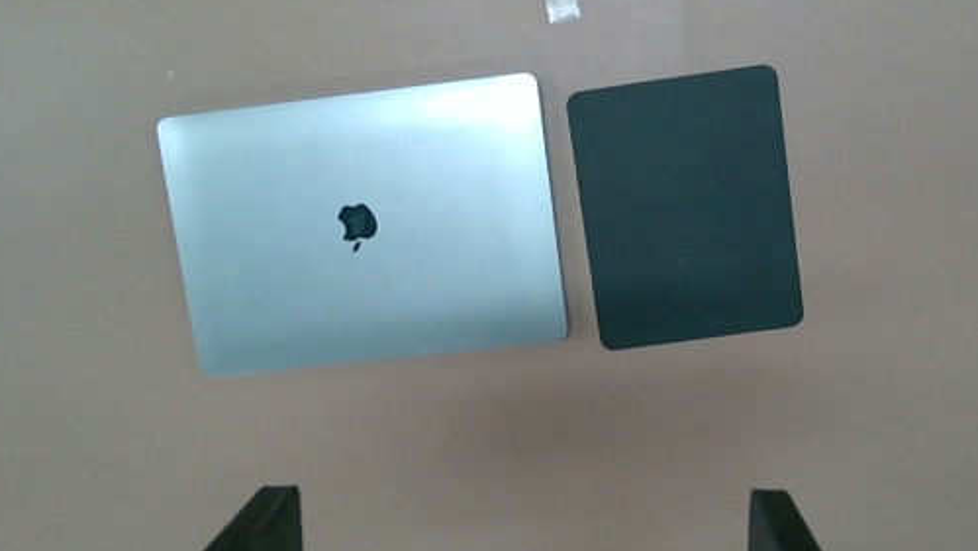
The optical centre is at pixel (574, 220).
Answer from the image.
Q: What is the camera-relative position of the silver laptop, in inches, with the axes x right, y down, z forward?
A: -6.7, 0.2, 23.4
